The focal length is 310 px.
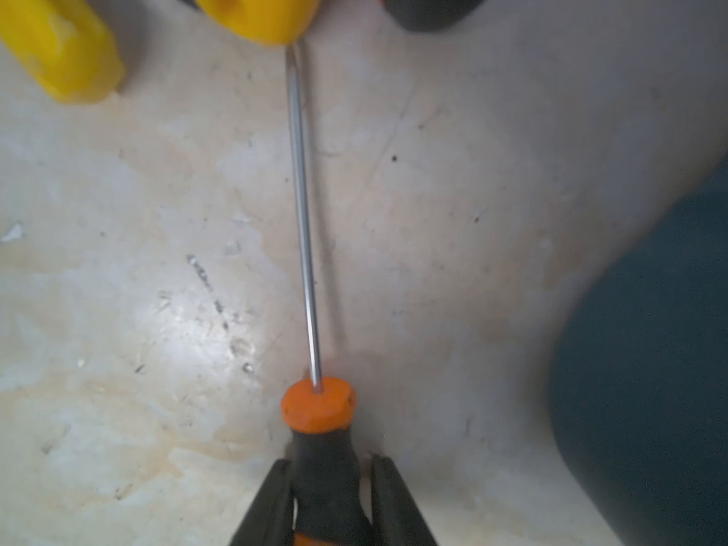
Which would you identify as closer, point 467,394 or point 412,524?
point 412,524

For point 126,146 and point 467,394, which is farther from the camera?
point 467,394

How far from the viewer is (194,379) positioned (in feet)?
0.269

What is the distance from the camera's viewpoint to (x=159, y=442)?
85 millimetres

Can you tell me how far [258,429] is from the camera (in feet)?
0.285

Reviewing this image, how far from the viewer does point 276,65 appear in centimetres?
6.9

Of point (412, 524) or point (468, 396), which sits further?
point (468, 396)

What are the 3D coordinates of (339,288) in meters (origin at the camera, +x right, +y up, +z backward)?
(-0.007, -0.004, -0.080)

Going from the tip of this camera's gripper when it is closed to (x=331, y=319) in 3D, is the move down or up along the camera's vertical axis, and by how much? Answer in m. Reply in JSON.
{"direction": "up", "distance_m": 0.043}

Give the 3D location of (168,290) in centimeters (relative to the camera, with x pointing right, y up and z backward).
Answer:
(-5.3, -0.4, -7.7)

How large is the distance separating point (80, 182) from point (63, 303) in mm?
31

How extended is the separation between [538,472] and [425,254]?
7.3cm

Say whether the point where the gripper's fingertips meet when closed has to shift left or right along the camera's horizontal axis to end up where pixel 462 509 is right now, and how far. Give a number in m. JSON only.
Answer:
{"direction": "right", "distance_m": 0.040}

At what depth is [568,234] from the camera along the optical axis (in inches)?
3.25

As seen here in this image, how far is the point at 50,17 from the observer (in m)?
0.051

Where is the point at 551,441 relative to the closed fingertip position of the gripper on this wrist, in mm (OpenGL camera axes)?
(64, 9, -2)

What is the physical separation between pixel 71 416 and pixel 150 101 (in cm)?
8.7

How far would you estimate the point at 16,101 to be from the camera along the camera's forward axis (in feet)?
0.214

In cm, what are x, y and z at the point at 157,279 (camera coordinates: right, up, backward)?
(-5.5, -0.2, -7.6)

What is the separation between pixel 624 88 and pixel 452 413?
8.4 cm

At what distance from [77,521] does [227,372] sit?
0.076 meters

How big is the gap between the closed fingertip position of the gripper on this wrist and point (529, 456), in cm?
5.9

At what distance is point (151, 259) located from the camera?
75 mm

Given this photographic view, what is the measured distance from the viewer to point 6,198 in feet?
0.225

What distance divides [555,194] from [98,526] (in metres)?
0.166
